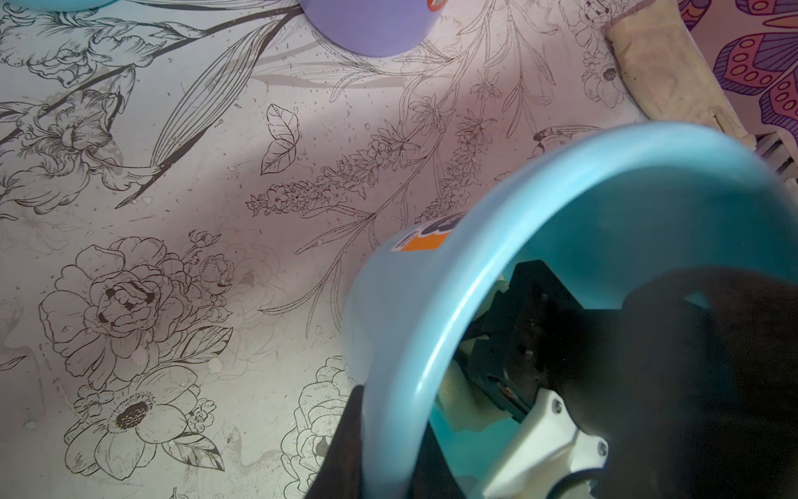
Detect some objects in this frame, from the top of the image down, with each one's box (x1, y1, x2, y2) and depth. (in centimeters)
- purple plastic bucket: [299, 0, 447, 57]; 25.4 cm
- beige cloth: [607, 0, 756, 150]; 36.7 cm

